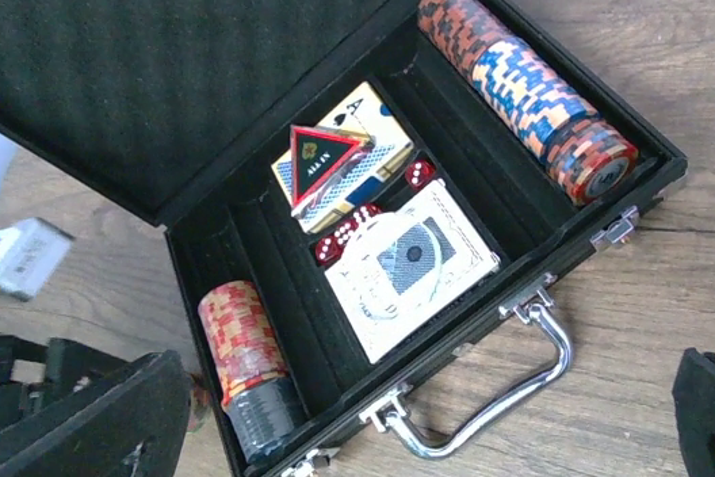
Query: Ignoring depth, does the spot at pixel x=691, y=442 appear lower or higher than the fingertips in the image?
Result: Lower.
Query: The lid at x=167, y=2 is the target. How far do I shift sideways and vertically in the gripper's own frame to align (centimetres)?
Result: Left by 16.6 centimetres and up by 4.2 centimetres.
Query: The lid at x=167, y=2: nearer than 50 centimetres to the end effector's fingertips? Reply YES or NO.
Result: YES.
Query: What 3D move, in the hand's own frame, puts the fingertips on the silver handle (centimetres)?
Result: Left by 2.0 centimetres, down by 15.0 centimetres and forward by 12.9 centimetres.
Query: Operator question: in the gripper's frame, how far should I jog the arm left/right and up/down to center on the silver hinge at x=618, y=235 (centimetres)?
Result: Right by 9.1 centimetres and down by 5.3 centimetres.
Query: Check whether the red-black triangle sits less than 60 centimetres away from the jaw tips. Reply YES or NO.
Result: YES.
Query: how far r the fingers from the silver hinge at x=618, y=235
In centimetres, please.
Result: 18.5 centimetres.
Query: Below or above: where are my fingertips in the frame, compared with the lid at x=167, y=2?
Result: Below.
